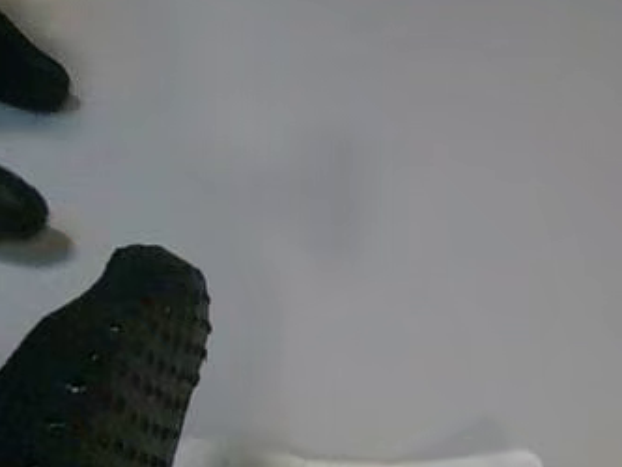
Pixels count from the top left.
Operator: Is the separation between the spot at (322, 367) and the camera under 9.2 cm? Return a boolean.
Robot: False
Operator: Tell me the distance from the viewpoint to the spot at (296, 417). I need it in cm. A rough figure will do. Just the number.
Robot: 18
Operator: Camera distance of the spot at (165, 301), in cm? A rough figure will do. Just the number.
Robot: 9
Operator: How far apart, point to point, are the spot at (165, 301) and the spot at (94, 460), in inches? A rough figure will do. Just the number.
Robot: 1
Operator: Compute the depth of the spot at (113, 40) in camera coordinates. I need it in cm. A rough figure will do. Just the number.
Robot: 26
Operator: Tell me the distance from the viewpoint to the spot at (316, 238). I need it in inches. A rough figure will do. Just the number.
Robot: 9
